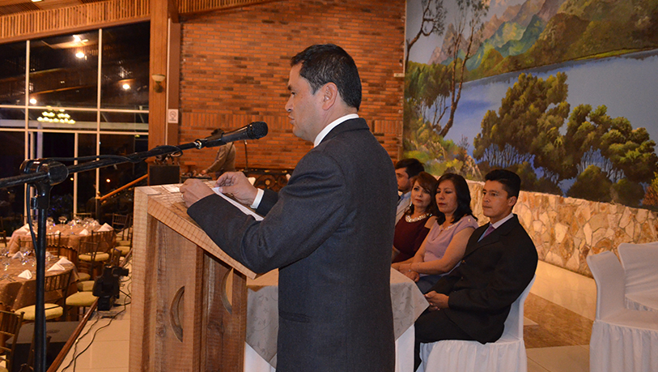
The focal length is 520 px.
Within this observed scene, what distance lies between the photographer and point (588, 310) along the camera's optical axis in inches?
209

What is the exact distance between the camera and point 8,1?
10091 millimetres

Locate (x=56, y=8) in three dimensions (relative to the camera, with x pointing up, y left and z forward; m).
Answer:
(3.71, 5.70, 10.95)

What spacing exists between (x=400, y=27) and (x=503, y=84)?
4094mm

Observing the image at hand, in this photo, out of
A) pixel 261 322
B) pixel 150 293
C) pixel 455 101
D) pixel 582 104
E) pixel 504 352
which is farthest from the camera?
pixel 455 101

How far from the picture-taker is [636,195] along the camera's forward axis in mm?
5797

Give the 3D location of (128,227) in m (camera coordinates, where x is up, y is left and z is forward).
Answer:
(-0.78, 3.78, 9.82)

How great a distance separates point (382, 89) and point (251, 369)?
33.2 feet

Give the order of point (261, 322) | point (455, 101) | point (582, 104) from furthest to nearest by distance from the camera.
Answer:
1. point (455, 101)
2. point (582, 104)
3. point (261, 322)

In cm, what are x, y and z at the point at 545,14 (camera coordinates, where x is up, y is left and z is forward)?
(246, -312, 747)

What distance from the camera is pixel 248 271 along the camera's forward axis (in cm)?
124

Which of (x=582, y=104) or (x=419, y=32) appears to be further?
(x=419, y=32)

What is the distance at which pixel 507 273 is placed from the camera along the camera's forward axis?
269cm

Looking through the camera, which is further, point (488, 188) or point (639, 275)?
point (639, 275)

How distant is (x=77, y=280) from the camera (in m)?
5.68

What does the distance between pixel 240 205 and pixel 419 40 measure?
10665 mm

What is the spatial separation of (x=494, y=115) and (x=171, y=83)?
6.47 m

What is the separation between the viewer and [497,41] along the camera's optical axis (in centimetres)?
873

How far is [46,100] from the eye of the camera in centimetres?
1130

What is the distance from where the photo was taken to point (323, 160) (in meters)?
1.27

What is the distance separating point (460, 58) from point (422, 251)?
7.25 metres

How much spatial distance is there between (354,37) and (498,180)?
919cm

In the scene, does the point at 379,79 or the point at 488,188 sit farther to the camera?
the point at 379,79
